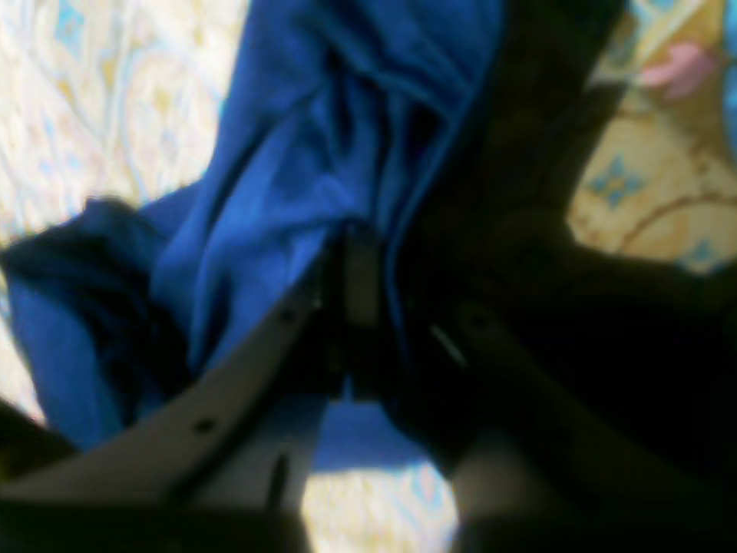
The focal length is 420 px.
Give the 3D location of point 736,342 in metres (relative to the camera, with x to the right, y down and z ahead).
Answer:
(0.089, 0.016, 0.098)

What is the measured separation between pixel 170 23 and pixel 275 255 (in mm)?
114

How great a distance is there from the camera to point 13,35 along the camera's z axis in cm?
26.1

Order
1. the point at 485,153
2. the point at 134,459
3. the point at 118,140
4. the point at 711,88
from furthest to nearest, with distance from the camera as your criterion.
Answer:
the point at 118,140, the point at 485,153, the point at 711,88, the point at 134,459

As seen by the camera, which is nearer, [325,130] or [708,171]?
[708,171]

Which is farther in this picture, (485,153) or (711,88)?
(485,153)

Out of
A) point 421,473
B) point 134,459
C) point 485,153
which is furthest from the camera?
point 421,473

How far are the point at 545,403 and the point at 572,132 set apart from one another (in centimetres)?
7.5

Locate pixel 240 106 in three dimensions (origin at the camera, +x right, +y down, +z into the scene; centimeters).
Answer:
(-4.1, -5.5, 13.7)

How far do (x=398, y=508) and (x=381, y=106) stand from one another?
0.172 metres

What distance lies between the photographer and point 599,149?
0.104m

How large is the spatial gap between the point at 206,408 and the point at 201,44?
0.538 feet

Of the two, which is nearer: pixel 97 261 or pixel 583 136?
pixel 583 136

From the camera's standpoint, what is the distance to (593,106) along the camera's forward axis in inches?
4.02

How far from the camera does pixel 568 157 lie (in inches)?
4.27

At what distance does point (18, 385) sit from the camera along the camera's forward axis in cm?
49.6

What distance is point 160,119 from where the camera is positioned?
20.2cm

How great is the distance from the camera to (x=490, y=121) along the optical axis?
11.2 cm

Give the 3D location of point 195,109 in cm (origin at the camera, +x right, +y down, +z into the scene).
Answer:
(-7.6, -7.3, 18.6)

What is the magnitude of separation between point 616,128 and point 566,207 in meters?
0.022

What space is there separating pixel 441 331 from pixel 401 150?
0.187 ft

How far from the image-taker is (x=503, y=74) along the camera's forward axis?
4.28 inches

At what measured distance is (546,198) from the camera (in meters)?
0.115
